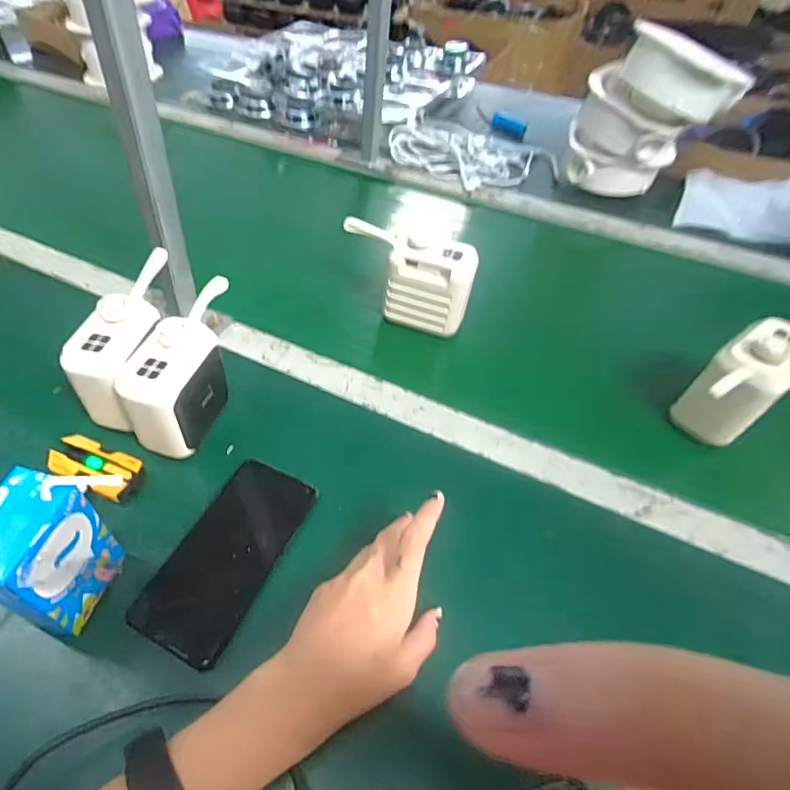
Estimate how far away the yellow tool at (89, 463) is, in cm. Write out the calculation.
Opposite edges: (49, 449), (139, 487)
Actual span across the line of sight ≈ 8.2 cm
Span in pixels = √((139 − 49)² + (487 − 449)²) = 98 px
Focal length ≈ 490 px
Distance = focal length × actual span / span in pixels = 490 × 8.2 / 98 = 41.0 cm
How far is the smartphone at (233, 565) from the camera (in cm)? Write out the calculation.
Opposite edges: (283, 472), (163, 648)
Actual span across the line of sight ≈ 16.2 cm
Span in pixels = √((283 − 163)² + (648 − 472)²) = 213 px
Distance = focal length × actual span / span in pixels = 490 × 16.2 / 213 = 37.3 cm
